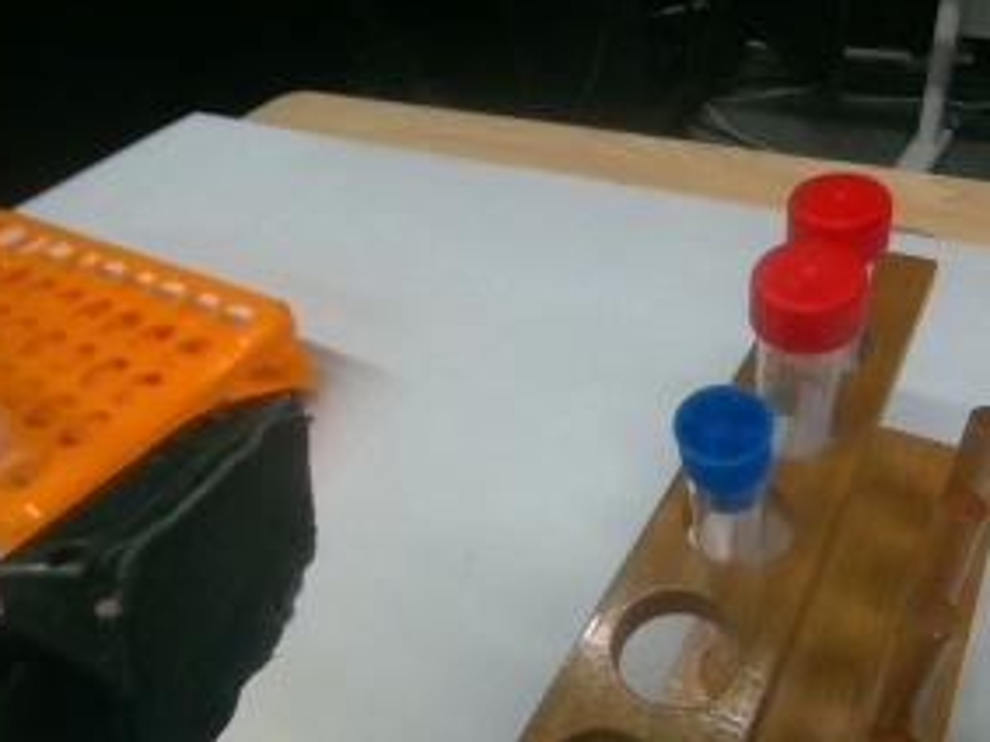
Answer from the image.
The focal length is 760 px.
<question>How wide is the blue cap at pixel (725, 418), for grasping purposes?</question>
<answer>1.5cm.</answer>
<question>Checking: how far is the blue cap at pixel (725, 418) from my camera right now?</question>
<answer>12.6cm.</answer>
